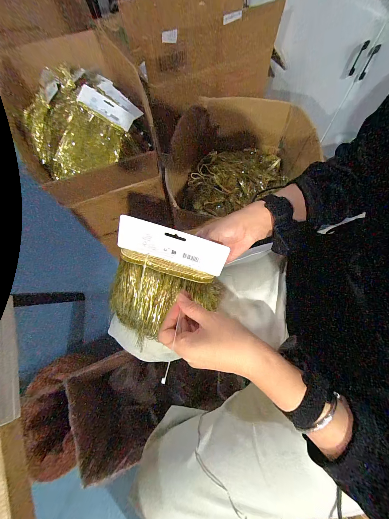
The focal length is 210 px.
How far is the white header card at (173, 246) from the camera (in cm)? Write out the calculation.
Endpoints: (118, 229), (225, 262)
Actual size ≈ 16.8 cm
Size in the image = √((225 − 118)² + (262 − 229)²) = 112 px
Depth = focal length × actual size ÷ size in the image = 210 × 16.8 ÷ 112 = 31.5 cm
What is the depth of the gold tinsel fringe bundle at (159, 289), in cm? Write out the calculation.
Endpoints: (110, 298), (221, 298)
Actual size ≈ 19.2 cm
Size in the image = 221 − 110 = 111 px
Depth = focal length × actual size ÷ size in the image = 210 × 19.2 ÷ 111 = 36.3 cm
